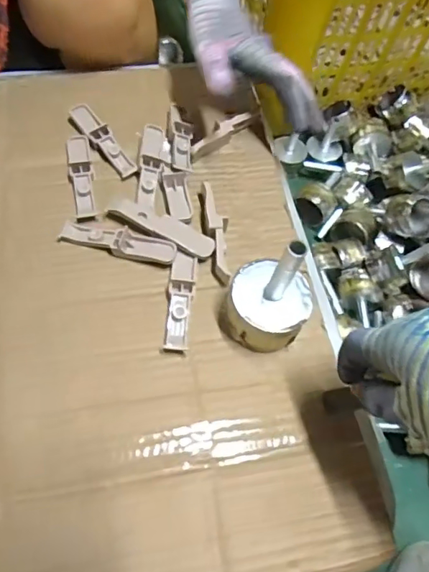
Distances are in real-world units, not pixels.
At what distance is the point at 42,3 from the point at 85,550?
1.552ft

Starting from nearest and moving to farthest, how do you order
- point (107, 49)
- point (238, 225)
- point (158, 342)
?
point (158, 342) < point (238, 225) < point (107, 49)

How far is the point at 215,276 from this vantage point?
428 mm

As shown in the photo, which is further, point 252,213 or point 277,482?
point 252,213

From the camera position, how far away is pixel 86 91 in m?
0.516

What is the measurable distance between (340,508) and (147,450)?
5.39 inches

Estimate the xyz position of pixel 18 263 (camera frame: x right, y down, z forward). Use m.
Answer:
(-0.164, -0.019, 0.417)

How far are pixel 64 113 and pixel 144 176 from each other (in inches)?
4.81

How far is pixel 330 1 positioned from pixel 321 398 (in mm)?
560

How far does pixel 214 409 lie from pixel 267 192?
216 mm

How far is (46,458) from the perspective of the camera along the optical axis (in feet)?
1.135

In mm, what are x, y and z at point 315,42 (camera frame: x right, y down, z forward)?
(147, -354, 733)

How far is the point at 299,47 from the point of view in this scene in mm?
727

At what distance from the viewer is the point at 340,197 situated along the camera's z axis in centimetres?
81.4

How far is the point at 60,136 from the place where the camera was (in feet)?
1.584

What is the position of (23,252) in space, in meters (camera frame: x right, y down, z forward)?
(-0.162, -0.028, 0.423)

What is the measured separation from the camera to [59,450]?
0.348m

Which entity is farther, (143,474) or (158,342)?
(158,342)

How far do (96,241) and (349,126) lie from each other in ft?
1.937

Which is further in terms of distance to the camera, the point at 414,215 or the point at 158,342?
the point at 414,215

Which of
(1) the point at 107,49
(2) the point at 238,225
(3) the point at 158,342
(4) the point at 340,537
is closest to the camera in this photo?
(4) the point at 340,537

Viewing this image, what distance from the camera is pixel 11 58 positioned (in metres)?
0.654

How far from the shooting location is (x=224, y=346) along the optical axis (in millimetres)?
402
